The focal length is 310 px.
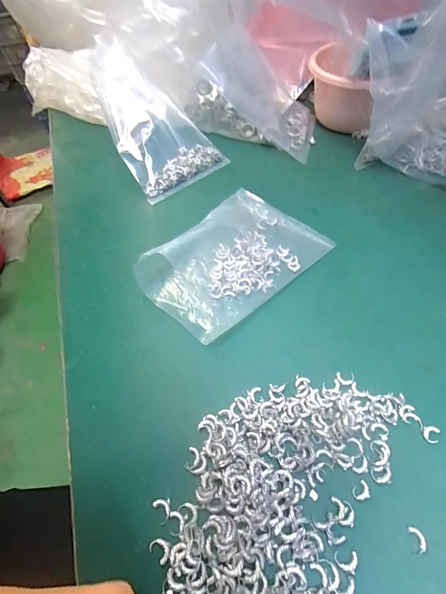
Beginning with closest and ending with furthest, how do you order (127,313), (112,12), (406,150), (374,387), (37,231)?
(374,387) → (127,313) → (406,150) → (112,12) → (37,231)

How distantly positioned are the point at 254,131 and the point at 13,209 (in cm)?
151.5

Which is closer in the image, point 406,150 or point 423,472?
point 423,472

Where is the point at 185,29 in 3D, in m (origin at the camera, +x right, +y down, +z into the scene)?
(-0.059, -0.414, 0.478)

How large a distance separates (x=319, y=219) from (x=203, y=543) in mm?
347

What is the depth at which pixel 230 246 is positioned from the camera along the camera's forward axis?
36.3 centimetres

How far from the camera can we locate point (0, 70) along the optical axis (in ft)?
6.66

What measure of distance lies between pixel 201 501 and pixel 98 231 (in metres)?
0.33

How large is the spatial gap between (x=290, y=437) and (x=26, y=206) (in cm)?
174.5

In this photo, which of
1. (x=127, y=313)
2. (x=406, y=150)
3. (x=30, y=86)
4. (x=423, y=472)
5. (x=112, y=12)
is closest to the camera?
(x=423, y=472)

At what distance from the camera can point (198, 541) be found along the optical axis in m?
0.21

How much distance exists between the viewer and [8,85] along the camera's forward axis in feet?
6.62

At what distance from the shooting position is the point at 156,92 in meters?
0.44

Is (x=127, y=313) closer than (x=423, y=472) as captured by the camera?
No

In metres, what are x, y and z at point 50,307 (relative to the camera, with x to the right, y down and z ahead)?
(-0.697, 0.043, 1.249)

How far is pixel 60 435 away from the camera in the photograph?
970 millimetres

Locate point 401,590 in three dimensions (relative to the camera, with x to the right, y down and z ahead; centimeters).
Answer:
(11.3, 18.6, 19.5)

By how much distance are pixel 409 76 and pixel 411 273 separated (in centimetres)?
24.5

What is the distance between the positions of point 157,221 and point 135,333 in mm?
173

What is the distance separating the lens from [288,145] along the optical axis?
1.553 ft

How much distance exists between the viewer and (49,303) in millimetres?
1267

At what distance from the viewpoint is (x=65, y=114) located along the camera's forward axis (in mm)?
582
